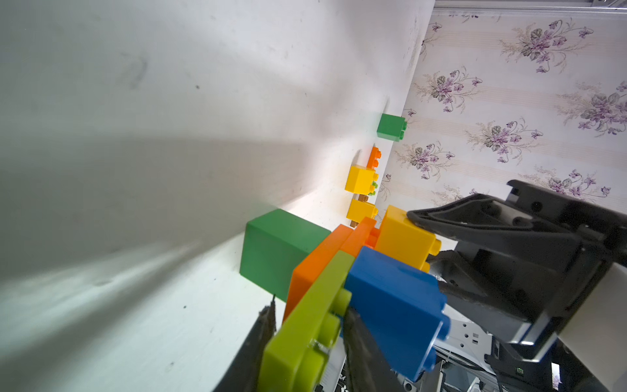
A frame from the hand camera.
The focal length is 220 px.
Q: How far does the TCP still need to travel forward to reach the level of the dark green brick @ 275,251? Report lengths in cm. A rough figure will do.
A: 3 centimetres
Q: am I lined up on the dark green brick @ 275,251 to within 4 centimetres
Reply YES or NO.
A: YES
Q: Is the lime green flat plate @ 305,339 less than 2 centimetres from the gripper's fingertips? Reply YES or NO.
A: NO
